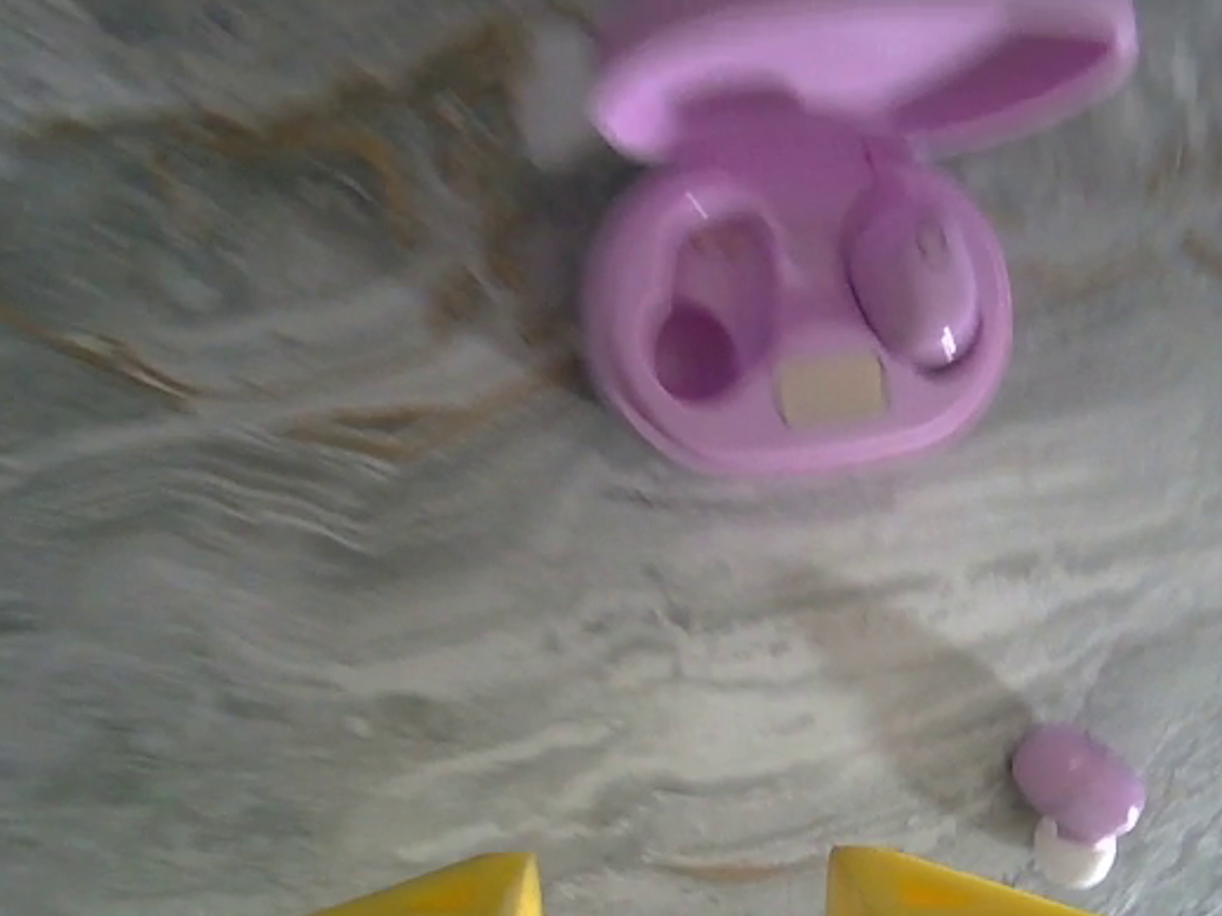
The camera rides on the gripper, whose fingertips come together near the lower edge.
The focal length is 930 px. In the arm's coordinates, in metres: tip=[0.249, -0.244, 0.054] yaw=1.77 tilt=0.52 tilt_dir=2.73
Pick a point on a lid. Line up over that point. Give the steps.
Lid: at (950, 69)
Going straight down, the gripper lands at: (590, 790)
Error right in the image: about 0.041 m
Error up in the image: about 0.095 m
Image right, in the arm's axes = (cos(yaw), sin(yaw)) = (cos(1.77), sin(1.77)) = (-0.198, 0.980)
Image up, in the arm's axes = (-sin(yaw), cos(yaw)) = (-0.980, -0.198)
Move = error right * image right + error up * image up = 0.041 * (-0.198, 0.980) + 0.095 * (-0.980, -0.198) = (-0.101, 0.021) m
Goal = tip + move = (0.249, -0.244) + (-0.101, 0.021) = (0.148, -0.223) m
Length of the move = sqrt((-0.101)^2 + 0.021^2) = 0.103 m
Lined up before the move (within 0.02 m)? 0.103 >= 0.02, so no
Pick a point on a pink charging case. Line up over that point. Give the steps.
Pink charging case: at (799, 290)
Going straight down, the gripper lands at: (590, 790)
Error right in the image: about 0.024 m
Error up in the image: about 0.068 m
Image right, in the arm's axes = (cos(yaw), sin(yaw)) = (cos(1.77), sin(1.77)) = (-0.198, 0.980)
Image up, in the arm's axes = (-sin(yaw), cos(yaw)) = (-0.980, -0.198)
Move = error right * image right + error up * image up = 0.024 * (-0.198, 0.980) + 0.068 * (-0.980, -0.198) = (-0.071, 0.010) m
Goal = tip + move = (0.249, -0.244) + (-0.071, 0.010) = (0.178, -0.234) m
Length of the move = sqrt((-0.071)^2 + 0.010^2) = 0.072 m
Lined up before the move (within 0.02 m)? 0.072 >= 0.02, so no
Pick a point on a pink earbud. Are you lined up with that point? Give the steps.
Pink earbud: at (907, 255)
Going straight down, the gripper lands at: (590, 790)
Error right in the image: about 0.038 m
Error up in the image: about 0.073 m
Image right, in the arm's axes = (cos(yaw), sin(yaw)) = (cos(1.77), sin(1.77)) = (-0.198, 0.980)
Image up, in the arm's axes = (-sin(yaw), cos(yaw)) = (-0.980, -0.198)
Move = error right * image right + error up * image up = 0.038 * (-0.198, 0.980) + 0.073 * (-0.980, -0.198) = (-0.079, 0.023) m
Goal = tip + move = (0.249, -0.244) + (-0.079, 0.023) = (0.170, -0.221) m
Length of the move = sqrt((-0.079)^2 + 0.023^2) = 0.082 m
Lined up (within 0.02 m)? 0.082 >= 0.02, so no
